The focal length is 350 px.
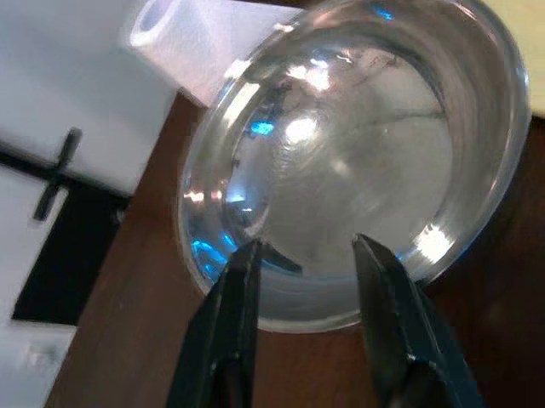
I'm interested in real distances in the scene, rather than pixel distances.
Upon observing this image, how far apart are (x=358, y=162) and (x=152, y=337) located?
21.9 cm

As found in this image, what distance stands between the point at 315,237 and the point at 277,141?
67 millimetres

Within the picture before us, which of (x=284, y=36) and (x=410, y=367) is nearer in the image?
(x=410, y=367)

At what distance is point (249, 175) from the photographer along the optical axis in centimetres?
21.0

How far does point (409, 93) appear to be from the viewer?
166 mm

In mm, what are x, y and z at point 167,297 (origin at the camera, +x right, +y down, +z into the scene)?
(-90, 79, 290)

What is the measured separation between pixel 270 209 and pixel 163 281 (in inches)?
6.15

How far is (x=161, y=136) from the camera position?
41.8cm

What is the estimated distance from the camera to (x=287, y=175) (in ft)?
0.660

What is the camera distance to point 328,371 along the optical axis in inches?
6.72

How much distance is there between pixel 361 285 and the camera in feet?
0.327

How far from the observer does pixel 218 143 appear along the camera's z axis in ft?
0.704

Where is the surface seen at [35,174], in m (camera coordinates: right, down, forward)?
(-0.593, -0.071, 0.857)

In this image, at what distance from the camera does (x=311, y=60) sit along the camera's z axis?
0.197m

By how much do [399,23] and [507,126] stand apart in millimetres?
70

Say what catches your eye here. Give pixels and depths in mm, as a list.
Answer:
- white paper towel roll (199, 38): 259 mm
- dark brown tabletop (120, 339): 312 mm
- shiny steel bowl (357, 153): 180 mm

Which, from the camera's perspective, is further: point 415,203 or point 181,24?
point 181,24

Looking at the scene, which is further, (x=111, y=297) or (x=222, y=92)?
(x=111, y=297)
